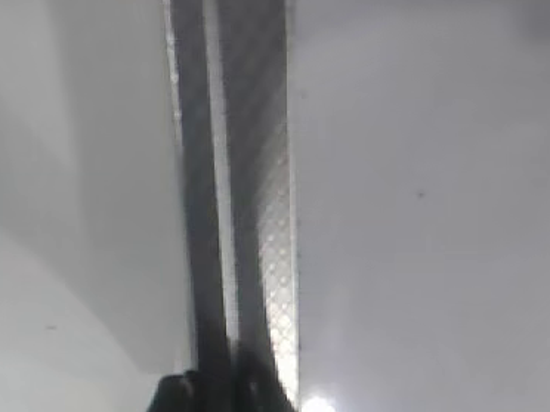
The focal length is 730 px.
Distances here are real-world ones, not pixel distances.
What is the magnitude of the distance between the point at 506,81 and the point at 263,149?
3.5 centimetres

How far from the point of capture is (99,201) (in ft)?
0.356

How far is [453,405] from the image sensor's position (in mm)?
128

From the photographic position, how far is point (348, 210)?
0.115m

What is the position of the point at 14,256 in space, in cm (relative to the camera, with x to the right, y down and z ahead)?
(-4.0, 0.8, 10.9)

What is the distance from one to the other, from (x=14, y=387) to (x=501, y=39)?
0.302 ft

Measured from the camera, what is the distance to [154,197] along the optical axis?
0.365ft

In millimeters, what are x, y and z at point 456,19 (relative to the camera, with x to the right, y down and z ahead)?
(24, -25, 104)

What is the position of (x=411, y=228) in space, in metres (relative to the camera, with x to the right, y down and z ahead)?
(0.021, 0.003, 0.115)

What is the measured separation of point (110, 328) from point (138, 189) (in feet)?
0.079

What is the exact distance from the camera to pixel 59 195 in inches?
4.19

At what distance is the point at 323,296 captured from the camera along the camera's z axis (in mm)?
121

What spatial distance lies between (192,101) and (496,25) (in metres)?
0.043

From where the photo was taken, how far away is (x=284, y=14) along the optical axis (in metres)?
0.104

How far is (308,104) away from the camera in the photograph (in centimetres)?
10.9

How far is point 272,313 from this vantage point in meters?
0.122
